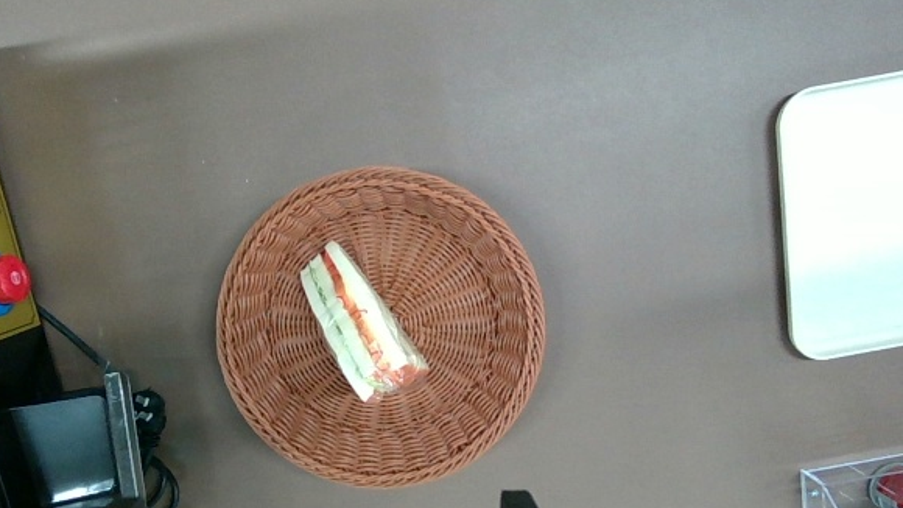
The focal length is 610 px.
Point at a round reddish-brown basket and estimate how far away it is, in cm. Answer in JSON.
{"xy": [467, 384], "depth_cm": 58.9}
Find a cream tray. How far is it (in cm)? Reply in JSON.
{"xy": [850, 211], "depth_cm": 58.0}
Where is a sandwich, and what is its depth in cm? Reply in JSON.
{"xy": [360, 323], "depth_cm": 49.3}
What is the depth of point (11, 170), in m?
0.561
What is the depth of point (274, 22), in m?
0.545
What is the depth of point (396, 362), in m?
0.472
